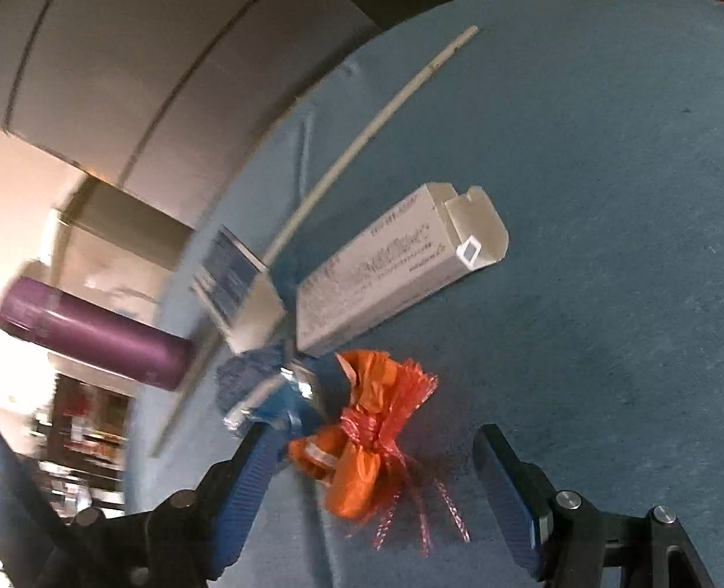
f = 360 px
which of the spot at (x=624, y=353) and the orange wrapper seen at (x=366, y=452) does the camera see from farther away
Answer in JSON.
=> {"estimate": "orange wrapper seen at (x=366, y=452)"}
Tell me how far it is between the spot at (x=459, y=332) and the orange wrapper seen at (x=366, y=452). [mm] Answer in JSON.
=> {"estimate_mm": 66}
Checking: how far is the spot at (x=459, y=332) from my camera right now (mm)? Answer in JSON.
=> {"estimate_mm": 153}
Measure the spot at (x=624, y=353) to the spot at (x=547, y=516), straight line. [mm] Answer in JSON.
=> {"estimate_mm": 74}
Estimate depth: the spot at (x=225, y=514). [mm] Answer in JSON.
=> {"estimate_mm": 67}
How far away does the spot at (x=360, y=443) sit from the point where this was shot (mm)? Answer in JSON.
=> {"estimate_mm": 135}
